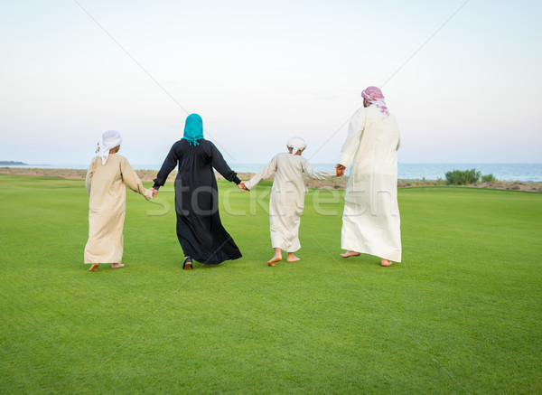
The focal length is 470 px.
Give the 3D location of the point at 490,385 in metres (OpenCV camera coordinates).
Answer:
(1.40, 1.20, 3.00)

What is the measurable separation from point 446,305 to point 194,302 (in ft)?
8.25

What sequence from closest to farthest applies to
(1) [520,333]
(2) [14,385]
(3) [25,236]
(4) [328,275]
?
(2) [14,385] < (1) [520,333] < (4) [328,275] < (3) [25,236]

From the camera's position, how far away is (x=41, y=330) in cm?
388

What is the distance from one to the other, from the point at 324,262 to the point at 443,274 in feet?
5.47

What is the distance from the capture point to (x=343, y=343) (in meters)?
3.65

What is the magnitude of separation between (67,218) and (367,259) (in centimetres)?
785

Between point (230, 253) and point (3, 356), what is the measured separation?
382 cm

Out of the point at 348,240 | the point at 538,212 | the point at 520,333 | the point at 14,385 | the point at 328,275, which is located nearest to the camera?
the point at 14,385

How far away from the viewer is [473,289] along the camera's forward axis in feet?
17.3

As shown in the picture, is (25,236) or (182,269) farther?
(25,236)

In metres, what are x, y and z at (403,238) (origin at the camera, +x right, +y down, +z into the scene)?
(2.60, 0.80, 9.23)

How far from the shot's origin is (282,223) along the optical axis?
7184 mm

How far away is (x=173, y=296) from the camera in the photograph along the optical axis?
4.96m

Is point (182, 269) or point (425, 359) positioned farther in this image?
point (182, 269)

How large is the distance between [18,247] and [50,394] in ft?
18.4

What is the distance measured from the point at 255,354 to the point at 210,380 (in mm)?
484

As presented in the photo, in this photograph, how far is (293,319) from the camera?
13.8 feet

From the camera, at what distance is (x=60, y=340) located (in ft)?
12.1

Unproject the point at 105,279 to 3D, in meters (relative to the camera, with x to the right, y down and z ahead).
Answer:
(-2.03, 1.01, 5.74)

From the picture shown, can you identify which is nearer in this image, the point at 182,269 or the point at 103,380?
the point at 103,380

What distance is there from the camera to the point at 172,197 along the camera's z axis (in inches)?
741

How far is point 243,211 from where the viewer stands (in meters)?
14.2
